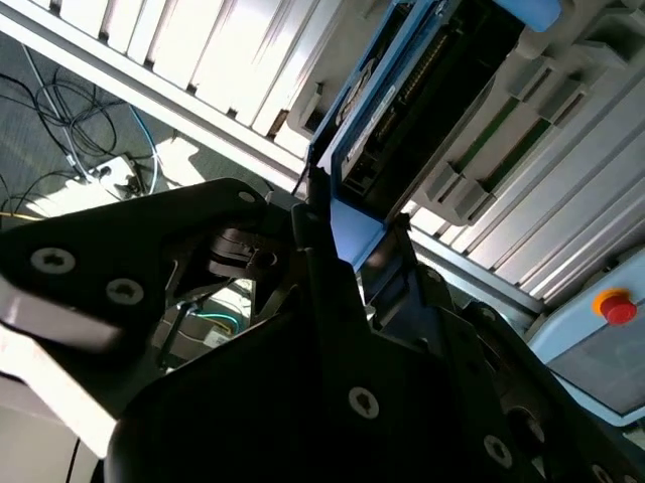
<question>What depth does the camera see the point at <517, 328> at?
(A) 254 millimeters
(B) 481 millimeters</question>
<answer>B</answer>
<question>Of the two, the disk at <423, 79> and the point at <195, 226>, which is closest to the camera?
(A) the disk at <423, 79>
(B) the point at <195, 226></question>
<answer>B</answer>
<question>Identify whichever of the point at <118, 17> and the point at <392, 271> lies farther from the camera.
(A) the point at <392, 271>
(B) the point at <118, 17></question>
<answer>B</answer>
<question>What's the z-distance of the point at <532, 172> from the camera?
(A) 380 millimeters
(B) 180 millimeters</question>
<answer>A</answer>
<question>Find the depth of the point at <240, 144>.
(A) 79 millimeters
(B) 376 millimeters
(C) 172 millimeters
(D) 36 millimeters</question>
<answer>B</answer>
